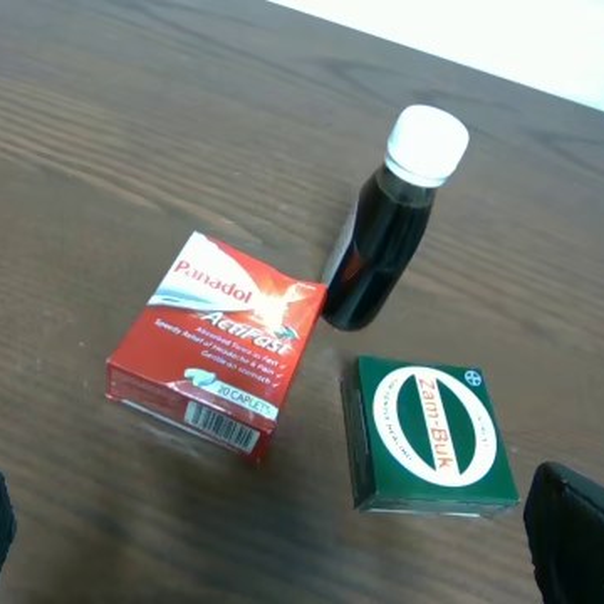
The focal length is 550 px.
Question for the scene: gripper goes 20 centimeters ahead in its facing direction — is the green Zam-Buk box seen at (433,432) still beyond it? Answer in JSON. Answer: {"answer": false}
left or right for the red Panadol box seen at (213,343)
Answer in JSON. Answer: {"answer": "left"}
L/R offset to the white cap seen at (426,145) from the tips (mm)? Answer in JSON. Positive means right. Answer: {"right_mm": 70}
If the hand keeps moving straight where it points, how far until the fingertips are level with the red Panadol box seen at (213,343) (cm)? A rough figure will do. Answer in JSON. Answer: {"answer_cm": 13}
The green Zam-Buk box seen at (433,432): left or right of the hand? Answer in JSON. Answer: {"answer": "right"}
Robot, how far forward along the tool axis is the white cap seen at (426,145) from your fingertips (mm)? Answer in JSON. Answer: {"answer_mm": 154}
